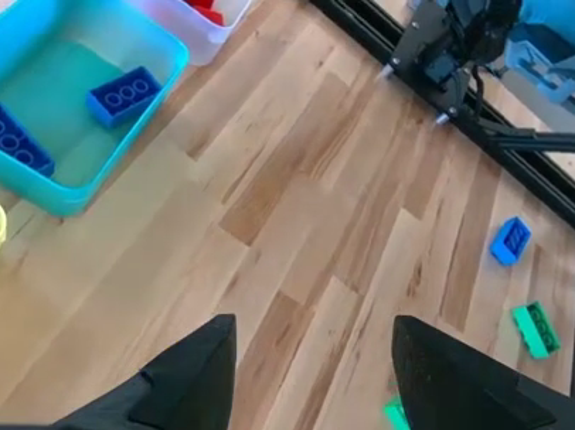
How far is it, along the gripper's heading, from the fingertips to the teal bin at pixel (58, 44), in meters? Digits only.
0.366
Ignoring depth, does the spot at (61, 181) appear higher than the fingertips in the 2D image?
yes
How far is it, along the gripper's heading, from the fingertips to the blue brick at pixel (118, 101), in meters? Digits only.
0.334
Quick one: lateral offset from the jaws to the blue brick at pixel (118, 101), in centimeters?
left: 15.6
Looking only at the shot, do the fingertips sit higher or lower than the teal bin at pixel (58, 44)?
lower
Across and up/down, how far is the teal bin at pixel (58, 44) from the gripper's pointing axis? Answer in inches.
left: 8.5 and up: 3.9
